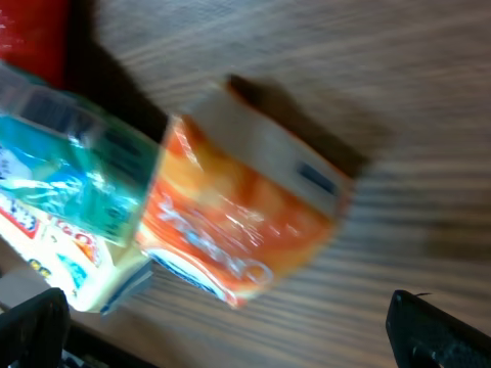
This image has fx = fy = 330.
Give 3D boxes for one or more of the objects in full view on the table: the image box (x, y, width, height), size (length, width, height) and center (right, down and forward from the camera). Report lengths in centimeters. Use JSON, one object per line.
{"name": "orange snack package", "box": [136, 86, 215, 222], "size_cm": [5.9, 5.0, 3.2], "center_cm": [-0.3, 0.8, 11.0]}

